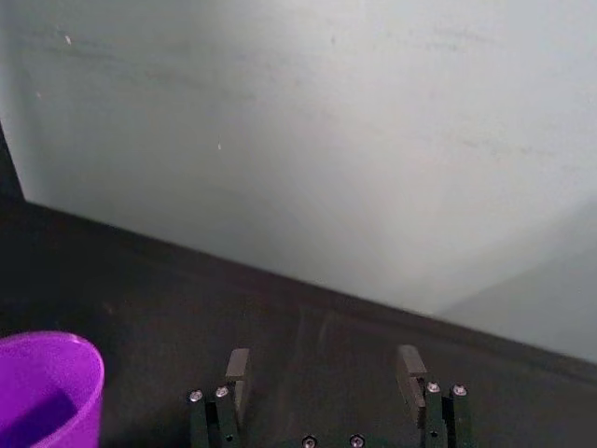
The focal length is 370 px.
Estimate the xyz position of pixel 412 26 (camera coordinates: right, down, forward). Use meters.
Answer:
(0.172, -0.296, 0.545)

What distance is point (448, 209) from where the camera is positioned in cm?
63.6

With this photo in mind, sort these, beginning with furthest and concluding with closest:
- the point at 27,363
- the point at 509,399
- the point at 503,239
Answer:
the point at 503,239 > the point at 509,399 > the point at 27,363

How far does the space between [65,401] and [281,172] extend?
0.534 m

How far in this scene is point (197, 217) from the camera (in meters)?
0.769

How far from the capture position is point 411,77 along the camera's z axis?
57.3cm

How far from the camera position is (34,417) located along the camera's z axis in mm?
193

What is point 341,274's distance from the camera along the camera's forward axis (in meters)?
0.737

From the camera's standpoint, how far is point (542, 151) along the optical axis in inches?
22.32

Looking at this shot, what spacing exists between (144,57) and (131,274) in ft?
1.576

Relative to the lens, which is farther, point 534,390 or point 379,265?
point 379,265

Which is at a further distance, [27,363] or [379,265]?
[379,265]

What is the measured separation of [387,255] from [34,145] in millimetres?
798

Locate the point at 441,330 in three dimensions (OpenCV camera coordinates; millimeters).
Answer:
(139, 103, 354)

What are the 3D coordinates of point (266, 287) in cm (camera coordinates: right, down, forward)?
(-3.3, 6.5, 38.1)

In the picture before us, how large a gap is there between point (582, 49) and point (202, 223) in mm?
694

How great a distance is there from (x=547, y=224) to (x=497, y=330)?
0.750 feet

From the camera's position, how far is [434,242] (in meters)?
0.665

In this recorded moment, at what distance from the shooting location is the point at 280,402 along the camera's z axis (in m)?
0.268

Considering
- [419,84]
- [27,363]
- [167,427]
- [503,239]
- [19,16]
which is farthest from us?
[19,16]

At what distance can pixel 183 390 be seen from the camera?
267mm

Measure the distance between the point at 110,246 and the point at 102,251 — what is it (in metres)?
0.012

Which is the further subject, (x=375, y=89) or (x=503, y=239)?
(x=503, y=239)
